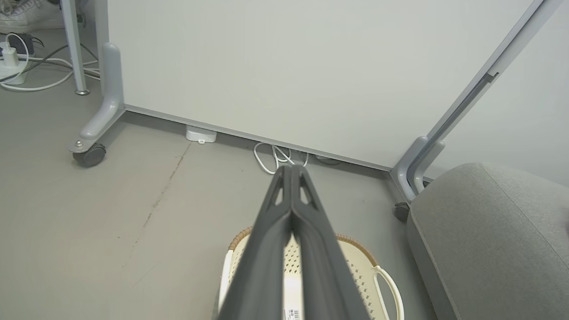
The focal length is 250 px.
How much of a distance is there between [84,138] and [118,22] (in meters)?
0.28

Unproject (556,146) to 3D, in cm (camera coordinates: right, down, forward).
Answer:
(101.3, -5.0, 81.1)

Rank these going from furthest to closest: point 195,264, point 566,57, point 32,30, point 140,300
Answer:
point 32,30, point 566,57, point 195,264, point 140,300

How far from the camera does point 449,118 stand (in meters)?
0.76

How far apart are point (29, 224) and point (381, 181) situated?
39.26 inches

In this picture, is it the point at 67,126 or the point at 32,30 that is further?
the point at 32,30

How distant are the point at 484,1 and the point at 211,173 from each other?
829 millimetres

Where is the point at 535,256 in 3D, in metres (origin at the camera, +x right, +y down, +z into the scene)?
(0.422, 0.164, 0.371)

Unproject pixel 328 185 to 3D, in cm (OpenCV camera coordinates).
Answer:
(15.5, 8.8, 83.5)

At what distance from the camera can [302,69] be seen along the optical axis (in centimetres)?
64.4

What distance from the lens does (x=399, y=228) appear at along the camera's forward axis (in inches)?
30.73

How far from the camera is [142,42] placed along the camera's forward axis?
59.6 centimetres

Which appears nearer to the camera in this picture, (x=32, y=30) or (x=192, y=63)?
(x=192, y=63)

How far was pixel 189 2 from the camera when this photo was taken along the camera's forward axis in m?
0.54

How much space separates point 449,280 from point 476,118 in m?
0.55

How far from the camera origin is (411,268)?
0.68 meters

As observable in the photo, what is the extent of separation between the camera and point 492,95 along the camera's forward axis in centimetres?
69.6

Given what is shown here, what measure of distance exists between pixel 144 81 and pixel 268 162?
42.1cm

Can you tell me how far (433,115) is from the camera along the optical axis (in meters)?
0.75

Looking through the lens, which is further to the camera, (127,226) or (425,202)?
(425,202)

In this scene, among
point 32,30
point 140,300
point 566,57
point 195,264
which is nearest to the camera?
point 140,300

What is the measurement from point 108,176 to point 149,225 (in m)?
0.18

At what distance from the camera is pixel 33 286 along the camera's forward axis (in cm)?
41.2
